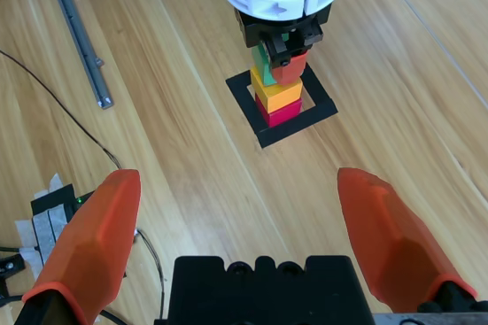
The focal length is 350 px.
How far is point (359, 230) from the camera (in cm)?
12.5
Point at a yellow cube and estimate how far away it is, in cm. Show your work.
Position in the image: (275, 96)
Opposite edges: (253, 87), (297, 99)
Span in pixels = √((297 - 253)² + (99 - 87)²) = 46 px
Physical span ≈ 4.9 cm
Depth = focal length × physical span / span in pixels = 350 × 4.9 / 46 = 37.3 cm
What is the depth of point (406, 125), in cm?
40.4
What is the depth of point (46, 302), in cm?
7.9
